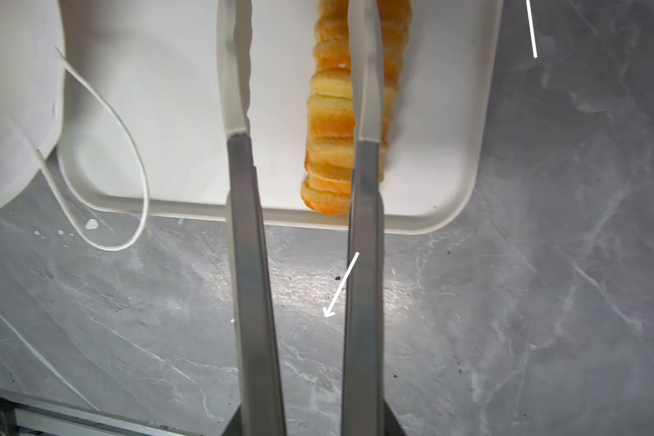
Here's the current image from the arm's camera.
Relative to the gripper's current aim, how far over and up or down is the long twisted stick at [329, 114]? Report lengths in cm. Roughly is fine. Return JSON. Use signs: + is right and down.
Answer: {"right_cm": 1, "down_cm": -7}
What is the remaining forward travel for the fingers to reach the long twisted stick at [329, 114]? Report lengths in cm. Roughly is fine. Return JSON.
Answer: {"result_cm": 12}
